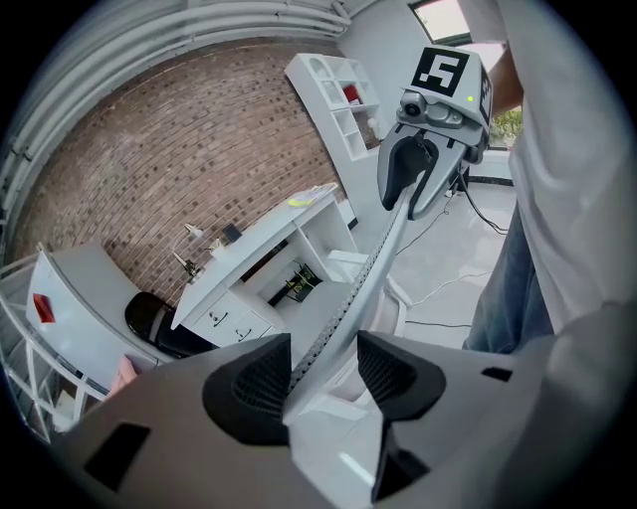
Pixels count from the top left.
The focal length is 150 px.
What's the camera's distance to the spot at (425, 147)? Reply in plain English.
It's roughly 13.7 cm from the lens.
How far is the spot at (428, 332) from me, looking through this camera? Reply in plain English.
About 69.8 cm from the camera.
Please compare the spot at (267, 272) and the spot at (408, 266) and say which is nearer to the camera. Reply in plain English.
Closer: the spot at (408, 266)
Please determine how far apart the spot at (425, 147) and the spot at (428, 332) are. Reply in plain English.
Estimated: 93.4 cm.
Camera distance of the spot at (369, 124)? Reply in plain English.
The depth is 152.0 cm.
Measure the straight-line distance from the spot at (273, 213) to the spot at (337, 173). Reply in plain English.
They're about 97.5 cm apart.
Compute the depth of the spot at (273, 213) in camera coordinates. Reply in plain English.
110.3 cm.
